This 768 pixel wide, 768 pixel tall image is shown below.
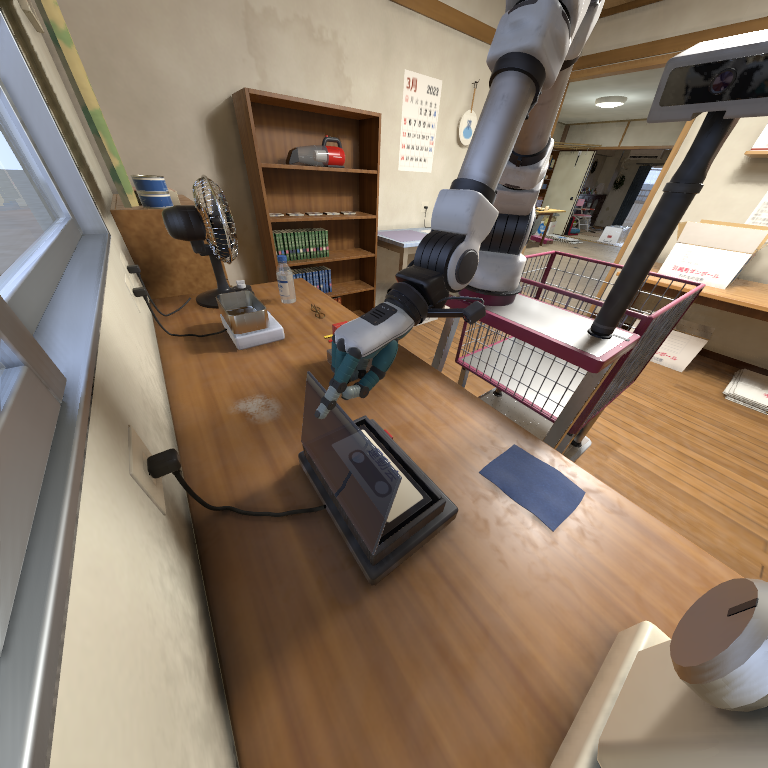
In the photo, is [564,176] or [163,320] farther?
[564,176]

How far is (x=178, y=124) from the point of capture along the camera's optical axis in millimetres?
1414

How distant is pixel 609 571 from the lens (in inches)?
15.61

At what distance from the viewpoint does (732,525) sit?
3.942 feet

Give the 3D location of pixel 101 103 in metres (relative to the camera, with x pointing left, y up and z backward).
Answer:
(1.265, 1.256, -1.250)

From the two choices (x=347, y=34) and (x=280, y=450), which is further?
(x=347, y=34)

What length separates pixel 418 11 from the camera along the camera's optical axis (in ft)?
5.719

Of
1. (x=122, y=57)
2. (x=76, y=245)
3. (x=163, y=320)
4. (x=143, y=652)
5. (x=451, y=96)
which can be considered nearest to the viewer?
(x=143, y=652)

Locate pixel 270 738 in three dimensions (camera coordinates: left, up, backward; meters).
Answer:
(0.108, -0.338, -0.266)

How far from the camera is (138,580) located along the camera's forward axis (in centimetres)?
21.8

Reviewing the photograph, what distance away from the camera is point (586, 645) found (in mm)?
331

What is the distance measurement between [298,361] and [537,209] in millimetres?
6641

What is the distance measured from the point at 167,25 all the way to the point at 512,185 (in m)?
1.843

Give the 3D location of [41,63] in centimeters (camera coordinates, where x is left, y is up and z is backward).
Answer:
(96.8, 90.6, -78.9)

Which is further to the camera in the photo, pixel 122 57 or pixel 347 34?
pixel 347 34

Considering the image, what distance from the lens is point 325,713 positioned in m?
0.280

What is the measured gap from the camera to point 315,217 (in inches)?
70.75

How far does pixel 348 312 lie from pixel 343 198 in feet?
4.858

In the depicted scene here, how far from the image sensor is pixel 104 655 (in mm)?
154

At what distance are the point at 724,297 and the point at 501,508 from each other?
8.018 feet

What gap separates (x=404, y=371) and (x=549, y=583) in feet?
1.718

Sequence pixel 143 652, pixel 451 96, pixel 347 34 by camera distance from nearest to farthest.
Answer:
pixel 143 652 < pixel 347 34 < pixel 451 96

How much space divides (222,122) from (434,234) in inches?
74.40
